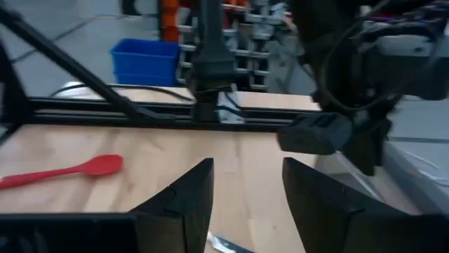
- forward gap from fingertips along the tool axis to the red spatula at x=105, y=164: 22.5 centimeters
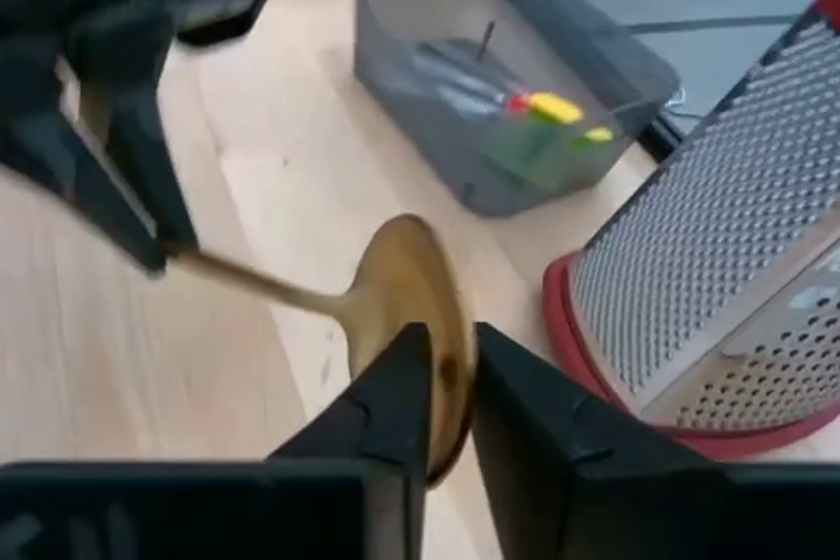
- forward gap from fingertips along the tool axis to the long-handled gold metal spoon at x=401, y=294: 2.0 centimeters
